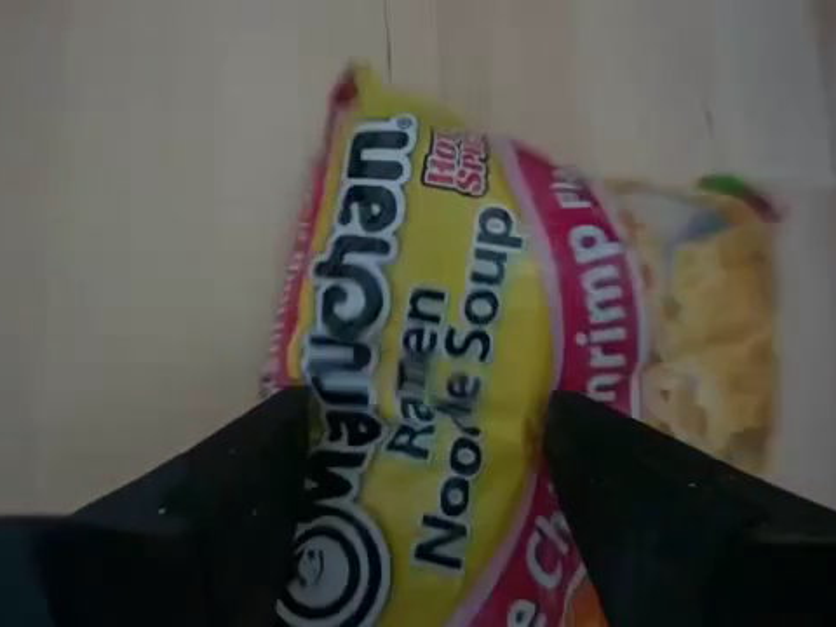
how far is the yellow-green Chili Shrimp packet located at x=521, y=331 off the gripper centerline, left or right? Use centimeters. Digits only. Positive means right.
+1.4

